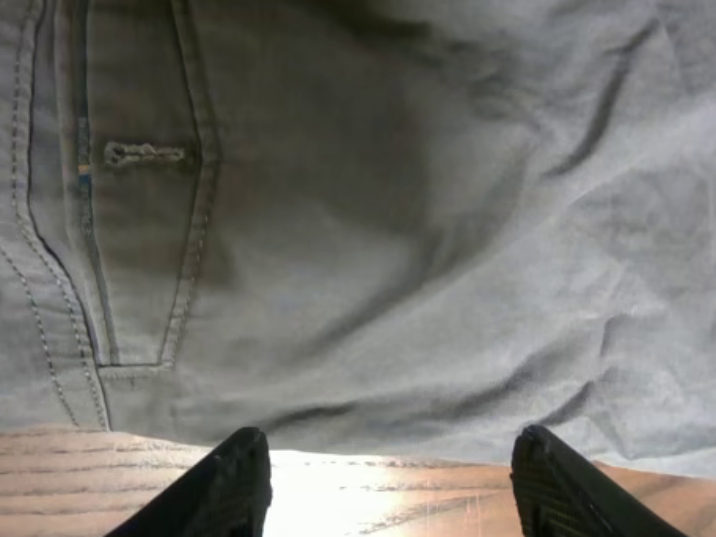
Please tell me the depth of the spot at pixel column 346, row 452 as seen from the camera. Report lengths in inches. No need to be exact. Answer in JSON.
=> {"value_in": 7}
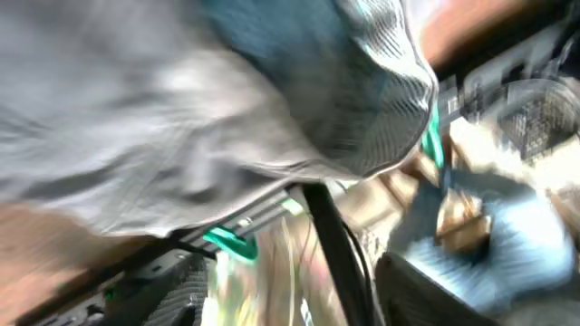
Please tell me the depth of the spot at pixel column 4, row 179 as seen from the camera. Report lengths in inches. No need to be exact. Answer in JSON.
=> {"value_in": 9}
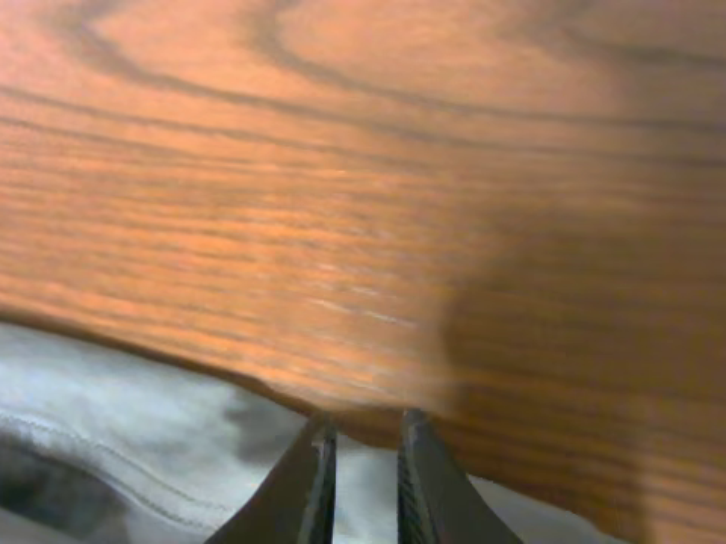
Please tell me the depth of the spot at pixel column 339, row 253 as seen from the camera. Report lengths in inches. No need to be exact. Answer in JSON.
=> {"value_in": 6}
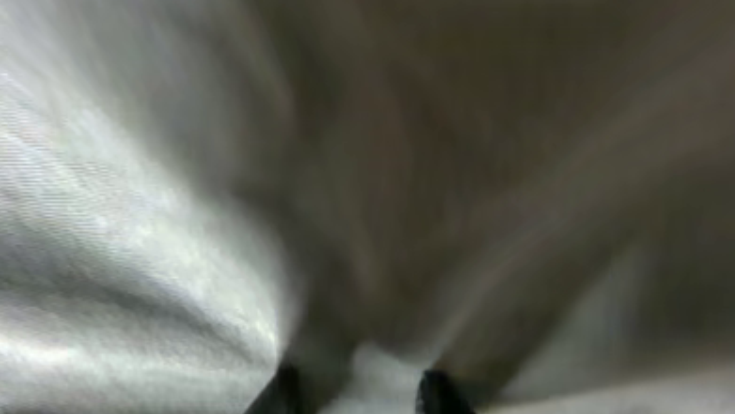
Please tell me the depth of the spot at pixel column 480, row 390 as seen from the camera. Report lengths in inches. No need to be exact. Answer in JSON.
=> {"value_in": 4}
